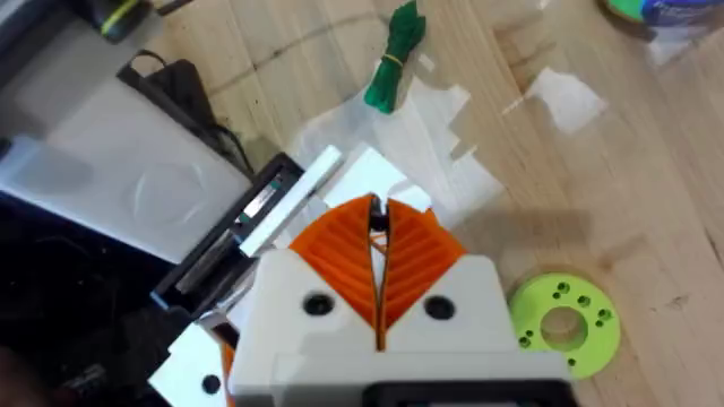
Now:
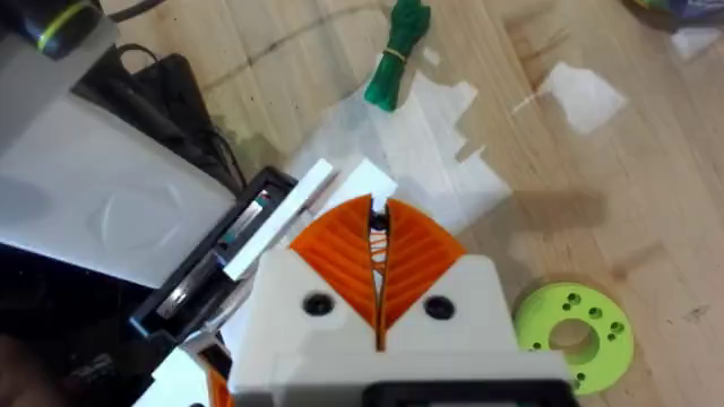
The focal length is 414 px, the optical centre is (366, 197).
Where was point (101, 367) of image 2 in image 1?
[93, 379]
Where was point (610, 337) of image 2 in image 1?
[598, 324]
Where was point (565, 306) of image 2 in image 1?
[555, 295]
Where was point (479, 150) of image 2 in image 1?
[471, 150]
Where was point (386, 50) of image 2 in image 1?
[384, 56]
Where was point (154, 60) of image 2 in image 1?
[163, 65]
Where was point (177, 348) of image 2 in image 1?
[192, 324]
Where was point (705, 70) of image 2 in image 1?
[678, 75]
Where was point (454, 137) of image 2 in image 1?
[448, 137]
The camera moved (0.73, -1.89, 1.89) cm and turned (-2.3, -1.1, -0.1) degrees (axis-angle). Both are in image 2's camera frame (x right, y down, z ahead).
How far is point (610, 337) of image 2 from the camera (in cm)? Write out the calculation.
Match in image 1: (598, 324)
Lens distortion: small
Corrected for the turn = (598, 324) rotated by (2.3, 1.1, 0.1) degrees = (606, 308)
Disparity in y = 308 - 337 = -29 px
Pixels from centre = 308 - 197 = 111 px
Depth = (focal length · move down - pixels from centre · move ahead) / disparity = (414 · (-1.89) - 111 · 1.89) / (-29) = (-782.46 - 209.79) / (-29) = -992.25 / (-29) = 34.2 cm
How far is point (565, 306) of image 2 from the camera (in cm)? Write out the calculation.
Match in image 1: (555, 295)
Lens distortion: small
Corrected for the turn = (555, 295) rotated by (2.3, 1.1, 0.1) degrees = (563, 279)
Disparity in y = 279 - 306 = -27 px
Pixels from centre = 279 - 197 = 82 px
Depth = (focal length · move down - pixels from centre · move ahead) / disparity = (414 · (-1.89) - 82 · 1.89) / (-27) = (-782.46 - 154.98) / (-27) = -937.44 / (-27) = 34.7 cm
